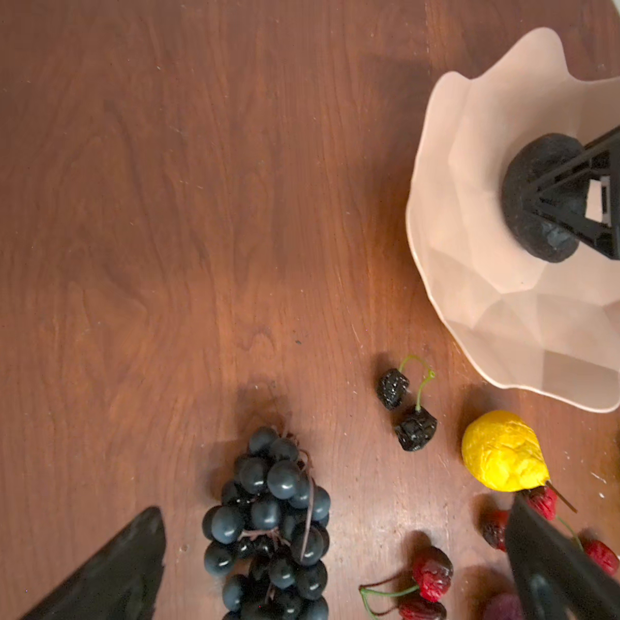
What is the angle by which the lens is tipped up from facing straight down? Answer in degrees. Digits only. 10
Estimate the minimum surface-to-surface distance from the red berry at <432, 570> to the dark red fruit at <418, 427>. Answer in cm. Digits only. 7.3
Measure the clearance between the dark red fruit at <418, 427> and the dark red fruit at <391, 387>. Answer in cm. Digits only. 0.9
